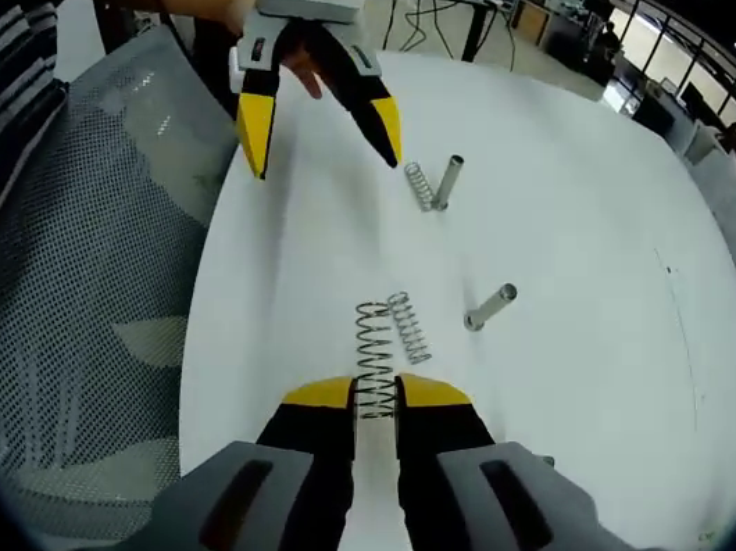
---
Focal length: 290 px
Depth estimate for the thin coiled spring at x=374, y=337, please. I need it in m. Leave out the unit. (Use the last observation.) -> 0.205
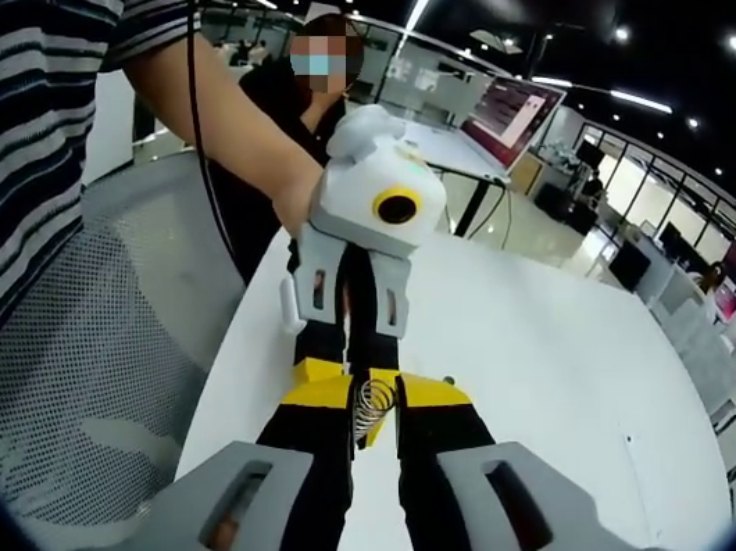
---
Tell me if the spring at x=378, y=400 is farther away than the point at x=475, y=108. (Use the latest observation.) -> No.
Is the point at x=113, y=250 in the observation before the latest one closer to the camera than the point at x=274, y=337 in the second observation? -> Yes.
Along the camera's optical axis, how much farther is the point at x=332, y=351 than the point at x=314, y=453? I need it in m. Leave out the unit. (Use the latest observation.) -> 0.090
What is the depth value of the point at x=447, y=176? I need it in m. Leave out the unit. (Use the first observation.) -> 0.232
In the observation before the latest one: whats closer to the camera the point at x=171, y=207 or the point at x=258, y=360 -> point at x=258, y=360
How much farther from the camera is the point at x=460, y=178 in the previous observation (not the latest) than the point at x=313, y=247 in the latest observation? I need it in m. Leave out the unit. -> 0.107
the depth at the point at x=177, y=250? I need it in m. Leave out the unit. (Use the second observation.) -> 0.235
